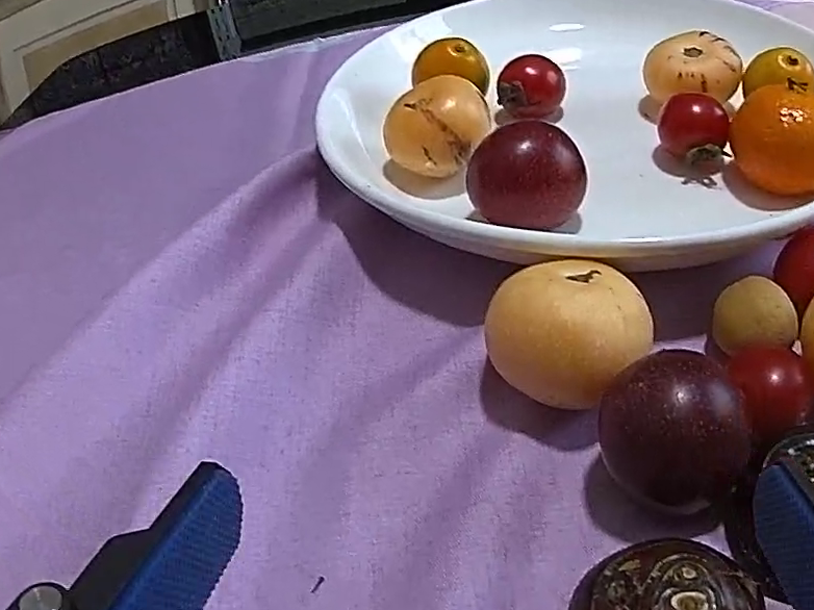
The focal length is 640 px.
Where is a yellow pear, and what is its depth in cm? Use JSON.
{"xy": [567, 329], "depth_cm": 16.1}
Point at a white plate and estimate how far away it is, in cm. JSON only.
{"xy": [602, 15], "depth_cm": 36.5}
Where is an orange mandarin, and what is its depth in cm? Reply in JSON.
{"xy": [789, 136], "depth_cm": 21.7}
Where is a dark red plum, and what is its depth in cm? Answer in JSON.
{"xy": [526, 173], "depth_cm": 21.1}
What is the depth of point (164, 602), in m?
0.078
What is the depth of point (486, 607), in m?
0.143
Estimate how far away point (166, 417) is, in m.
0.193
